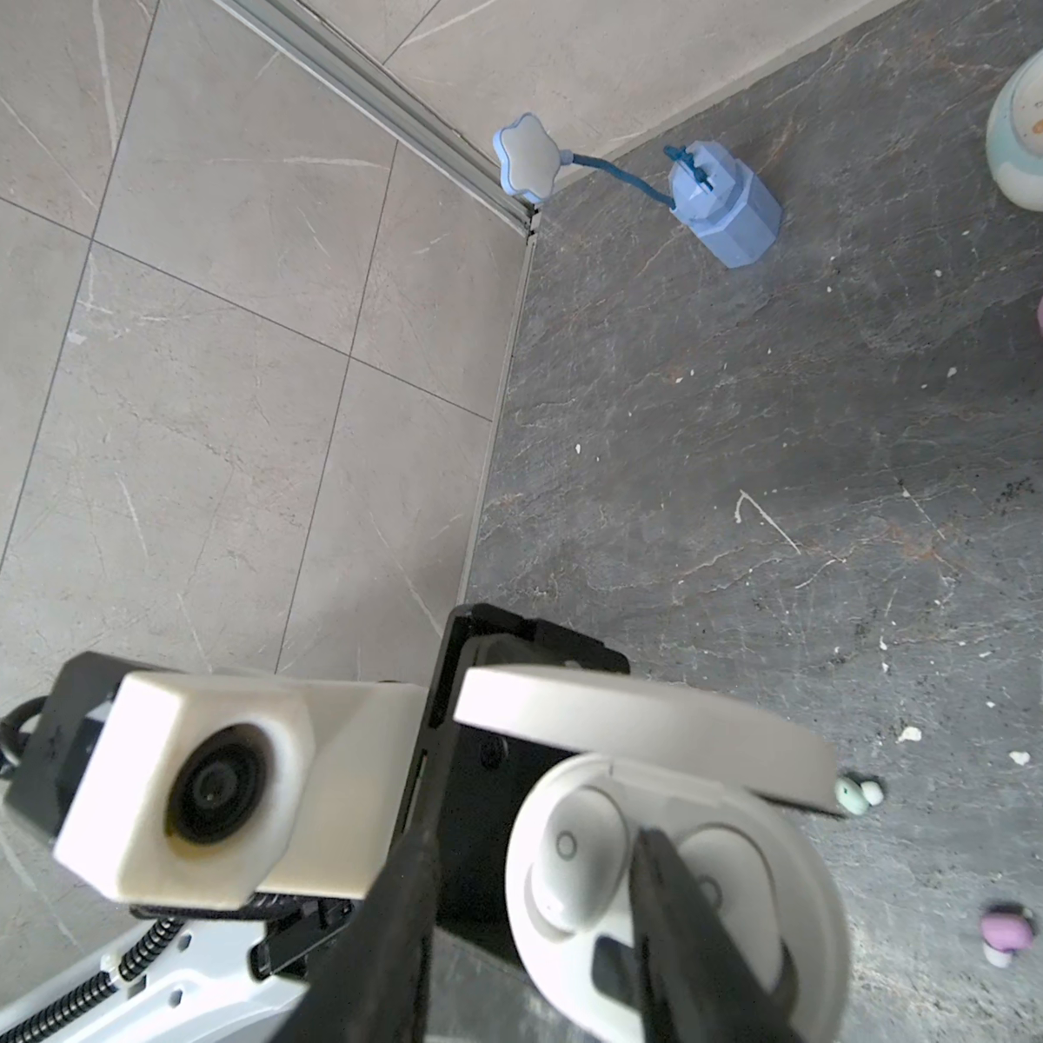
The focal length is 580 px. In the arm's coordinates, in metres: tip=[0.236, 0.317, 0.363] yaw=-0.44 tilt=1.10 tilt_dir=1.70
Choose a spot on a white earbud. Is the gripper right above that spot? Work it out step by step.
White earbud: at (581, 845)
Where the gripper would land: (548, 854)
Offset right in the image ≈ 0.006 m
Offset up in the image ≈ 0.002 m
Image right, in the arm's axes = (cos(yaw), sin(yaw)) = (cos(-0.44), sin(-0.44)) = (0.905, -0.426)
Image up, in the arm's axes = (-sin(yaw), cos(yaw)) = (0.426, 0.905)
Move = offset right × image right + offset up × image up = 0.006 × (0.905, -0.426) + 0.002 × (0.426, 0.905) = (0.006, -0.001) m
New position = tip + move = (0.236, 0.317) + (0.006, -0.001) = (0.242, 0.316) m
Distance to move = √(0.006² + (-0.001)²) = 0.006 m
Lined up (within 0.02 m)? 0.006 < 0.02, so yes
